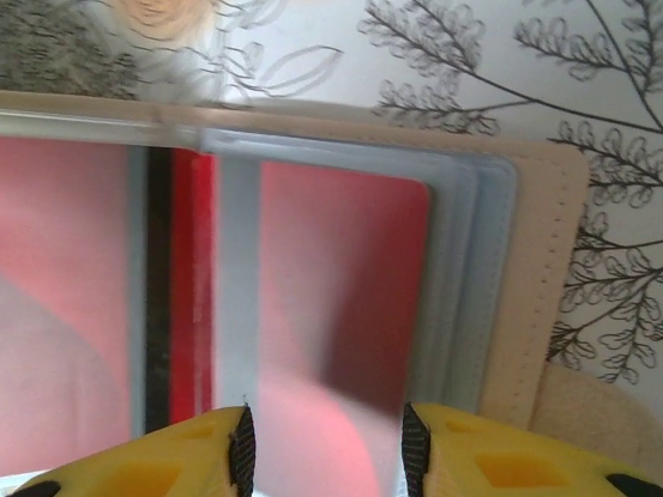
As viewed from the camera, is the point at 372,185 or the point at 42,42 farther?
the point at 42,42

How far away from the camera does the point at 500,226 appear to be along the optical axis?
92 millimetres

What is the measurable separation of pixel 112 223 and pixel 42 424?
5.5 centimetres

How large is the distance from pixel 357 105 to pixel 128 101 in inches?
2.52

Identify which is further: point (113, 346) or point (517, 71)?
point (113, 346)

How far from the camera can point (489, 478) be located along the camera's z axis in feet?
0.235

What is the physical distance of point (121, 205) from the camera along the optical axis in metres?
0.104

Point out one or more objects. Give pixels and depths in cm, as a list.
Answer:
- tan card holder (542, 260): 9.0 cm
- red credit card (344, 272): 9.6 cm

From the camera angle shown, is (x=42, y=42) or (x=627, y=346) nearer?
(x=627, y=346)

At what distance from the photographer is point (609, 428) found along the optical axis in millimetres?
91

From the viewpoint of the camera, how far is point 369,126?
0.324ft

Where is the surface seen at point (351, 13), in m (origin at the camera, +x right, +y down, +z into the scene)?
(0.004, -0.048, 0.095)

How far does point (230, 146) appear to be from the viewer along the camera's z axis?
102 mm

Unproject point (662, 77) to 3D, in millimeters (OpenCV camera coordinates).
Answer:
(54, -28, 76)

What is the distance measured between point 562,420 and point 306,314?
57 mm

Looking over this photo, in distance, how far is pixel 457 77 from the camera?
0.293 ft

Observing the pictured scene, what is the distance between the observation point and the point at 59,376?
112 mm
